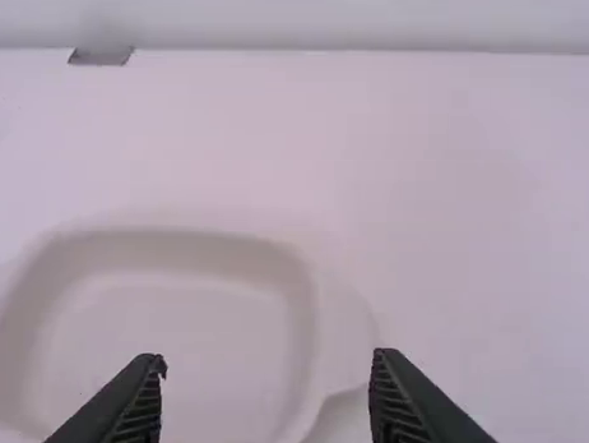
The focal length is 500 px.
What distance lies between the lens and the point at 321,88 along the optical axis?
47.5 centimetres

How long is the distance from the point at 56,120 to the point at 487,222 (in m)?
0.38

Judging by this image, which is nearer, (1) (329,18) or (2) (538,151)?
(2) (538,151)

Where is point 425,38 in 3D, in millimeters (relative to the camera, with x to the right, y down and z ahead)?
(136, -190, 519)

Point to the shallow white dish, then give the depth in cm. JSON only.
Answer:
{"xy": [144, 324], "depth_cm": 31.4}

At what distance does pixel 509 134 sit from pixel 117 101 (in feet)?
1.17

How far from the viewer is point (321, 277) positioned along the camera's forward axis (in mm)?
293

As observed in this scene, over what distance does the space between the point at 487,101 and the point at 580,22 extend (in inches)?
5.64

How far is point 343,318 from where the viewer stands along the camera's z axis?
277 mm

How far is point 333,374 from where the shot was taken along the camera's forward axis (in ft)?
0.84

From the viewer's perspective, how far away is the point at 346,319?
0.908 feet

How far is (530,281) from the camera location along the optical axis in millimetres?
340

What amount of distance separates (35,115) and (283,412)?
0.36 metres

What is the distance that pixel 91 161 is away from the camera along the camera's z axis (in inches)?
16.18

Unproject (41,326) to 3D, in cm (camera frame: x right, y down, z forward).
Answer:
(-15.7, 6.5, 30.5)

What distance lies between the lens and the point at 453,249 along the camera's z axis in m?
0.36

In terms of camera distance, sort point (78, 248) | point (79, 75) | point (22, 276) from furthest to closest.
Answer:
point (79, 75) > point (78, 248) > point (22, 276)

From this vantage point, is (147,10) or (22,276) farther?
(147,10)
